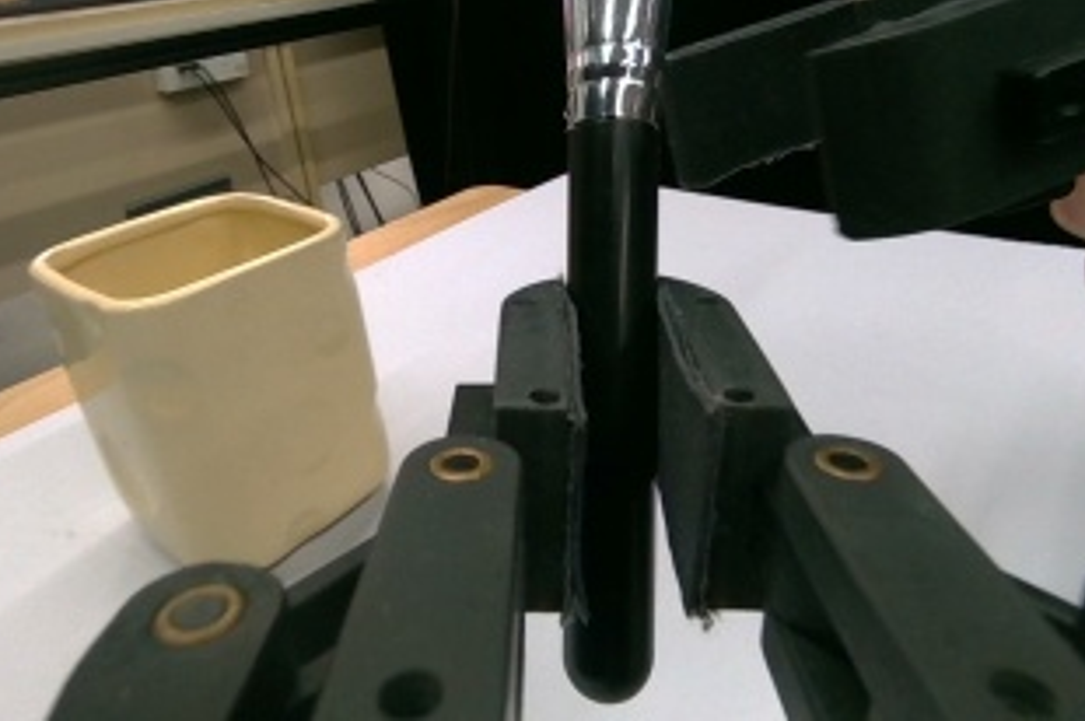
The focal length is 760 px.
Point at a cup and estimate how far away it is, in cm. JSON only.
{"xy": [201, 295], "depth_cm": 21.2}
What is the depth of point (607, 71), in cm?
8.5
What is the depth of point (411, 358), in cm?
38.8
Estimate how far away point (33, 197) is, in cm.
126.0
